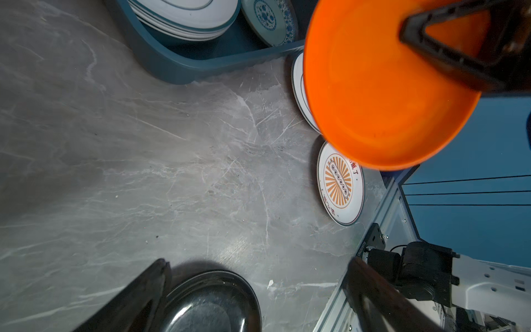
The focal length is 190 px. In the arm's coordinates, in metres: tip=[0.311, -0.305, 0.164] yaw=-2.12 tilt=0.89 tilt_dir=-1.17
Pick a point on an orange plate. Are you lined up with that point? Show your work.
Orange plate: at (390, 109)
Spot straight below the gripper: (179, 236)
Offset right in the picture ≈ 0.123 m
Offset up in the picture ≈ 0.107 m
Picture right, in the arm's axes = (cos(yaw), sin(yaw)) = (cos(-2.12), sin(-2.12)) = (-0.522, -0.853)
Picture up, in the arm's axes = (-sin(yaw), cos(yaw)) = (0.853, -0.522)
Move = offset right × picture right + offset up × picture up = 0.123 × (-0.522, -0.853) + 0.107 × (0.853, -0.522) = (0.027, -0.161) m
Goal = tip + move = (0.311, -0.305) + (0.027, -0.161) = (0.338, -0.466) m
Distance to move = √(0.027² + (-0.161)²) = 0.163 m
Lined up (within 0.02 m)? 0.163 ≥ 0.02, so no
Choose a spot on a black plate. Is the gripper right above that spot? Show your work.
Black plate: at (213, 303)
Spot straight below the gripper: (179, 236)
Offset right in the picture ≈ 0.042 m
Offset up in the picture ≈ -0.072 m
Picture right, in the arm's axes = (cos(yaw), sin(yaw)) = (cos(-2.12), sin(-2.12)) = (-0.522, -0.853)
Picture up, in the arm's axes = (-sin(yaw), cos(yaw)) = (0.853, -0.522)
Move = offset right × picture right + offset up × picture up = 0.042 × (-0.522, -0.853) + (-0.072) × (0.853, -0.522) = (-0.083, 0.002) m
Goal = tip + move = (0.311, -0.305) + (-0.083, 0.002) = (0.228, -0.303) m
Distance to move = √((-0.083)² + 0.002²) = 0.083 m
Lined up (within 0.02 m)? 0.083 ≥ 0.02, so no
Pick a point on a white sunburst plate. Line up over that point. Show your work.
White sunburst plate: at (340, 174)
Spot straight below the gripper: (179, 236)
Offset right in the picture ≈ 0.335 m
Offset up in the picture ≈ 0.096 m
Picture right, in the arm's axes = (cos(yaw), sin(yaw)) = (cos(-2.12), sin(-2.12)) = (-0.522, -0.853)
Picture up, in the arm's axes = (-sin(yaw), cos(yaw)) = (0.853, -0.522)
Move = offset right × picture right + offset up × picture up = 0.335 × (-0.522, -0.853) + 0.096 × (0.853, -0.522) = (-0.093, -0.336) m
Goal = tip + move = (0.311, -0.305) + (-0.093, -0.336) = (0.218, -0.641) m
Distance to move = √((-0.093)² + (-0.336)²) = 0.349 m
Lined up before moving (within 0.02 m)? 0.349 ≥ 0.02, so no
